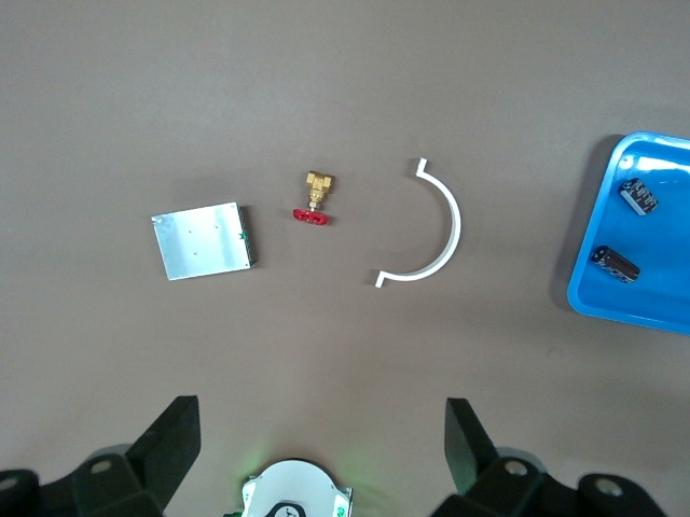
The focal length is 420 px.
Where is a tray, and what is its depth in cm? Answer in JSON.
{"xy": [652, 241], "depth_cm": 61.0}
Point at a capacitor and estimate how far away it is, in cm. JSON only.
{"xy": [605, 257], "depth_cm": 59.3}
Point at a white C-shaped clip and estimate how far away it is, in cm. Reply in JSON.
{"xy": [456, 223], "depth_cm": 59.8}
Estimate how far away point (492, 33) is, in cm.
56.2
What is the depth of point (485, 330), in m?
0.657
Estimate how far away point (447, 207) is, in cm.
61.7
